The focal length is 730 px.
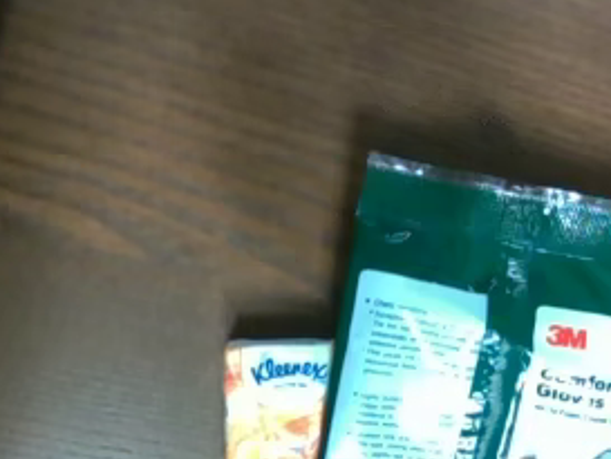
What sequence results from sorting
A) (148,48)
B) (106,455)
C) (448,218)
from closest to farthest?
(448,218), (106,455), (148,48)

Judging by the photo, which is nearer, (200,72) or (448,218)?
(448,218)

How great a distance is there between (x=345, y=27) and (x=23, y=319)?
18.6 centimetres

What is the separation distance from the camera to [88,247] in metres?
0.310

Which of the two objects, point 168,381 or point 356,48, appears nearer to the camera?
point 168,381

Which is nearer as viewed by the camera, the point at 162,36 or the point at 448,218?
the point at 448,218

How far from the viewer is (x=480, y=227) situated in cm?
27.8

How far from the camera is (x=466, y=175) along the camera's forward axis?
284 millimetres

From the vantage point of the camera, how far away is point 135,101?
0.319 meters

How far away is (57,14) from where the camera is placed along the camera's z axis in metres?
0.320

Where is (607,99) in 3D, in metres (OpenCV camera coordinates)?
(0.147, -0.063, 0.344)

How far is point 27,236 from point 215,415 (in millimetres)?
106

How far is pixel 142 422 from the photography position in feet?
0.996

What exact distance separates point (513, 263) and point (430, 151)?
7.7 cm

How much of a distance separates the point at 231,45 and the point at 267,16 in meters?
0.021

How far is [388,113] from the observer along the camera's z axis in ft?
1.086

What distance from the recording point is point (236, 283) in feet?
1.031

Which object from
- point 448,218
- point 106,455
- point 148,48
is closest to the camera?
point 448,218

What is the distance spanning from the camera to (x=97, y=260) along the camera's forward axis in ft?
1.015

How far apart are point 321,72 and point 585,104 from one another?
0.128m

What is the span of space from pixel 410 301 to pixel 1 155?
177 mm

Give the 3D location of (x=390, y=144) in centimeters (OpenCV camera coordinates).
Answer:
(3.9, -3.8, 32.9)

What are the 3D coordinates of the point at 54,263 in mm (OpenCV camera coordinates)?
(-102, 14, 308)
